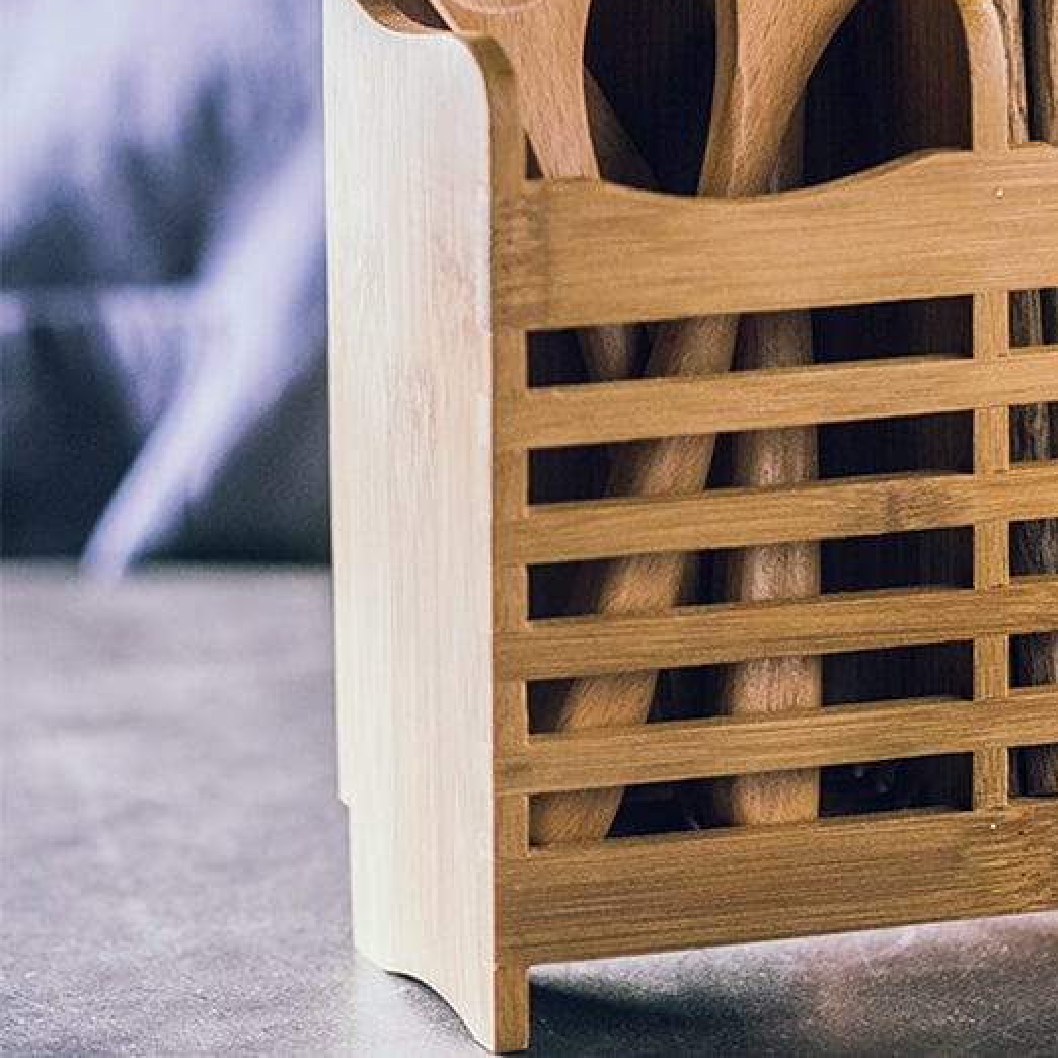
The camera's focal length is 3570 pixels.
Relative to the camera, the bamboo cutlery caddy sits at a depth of twenty-one inches.
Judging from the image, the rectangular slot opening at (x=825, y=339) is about three inches long.
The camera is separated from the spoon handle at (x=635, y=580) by twenty-one inches.
